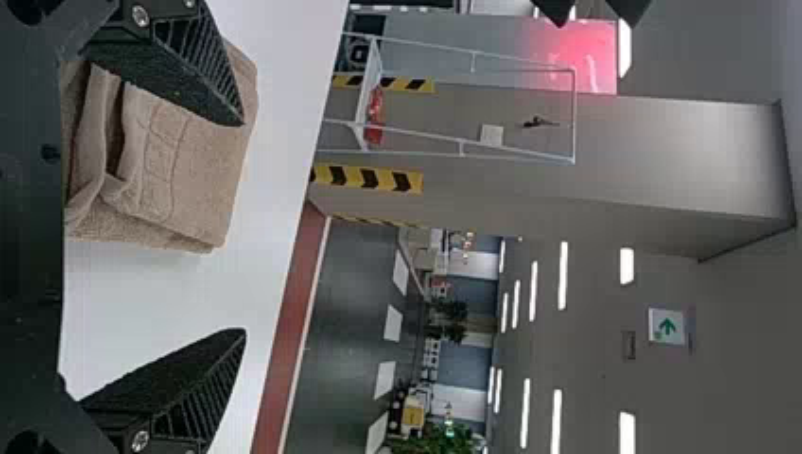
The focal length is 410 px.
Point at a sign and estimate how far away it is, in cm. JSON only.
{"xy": [666, 320], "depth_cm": 284.4}
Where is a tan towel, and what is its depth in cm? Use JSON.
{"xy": [154, 167], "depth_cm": 30.0}
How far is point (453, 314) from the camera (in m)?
13.610
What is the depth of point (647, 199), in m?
2.158
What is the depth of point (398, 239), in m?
6.840
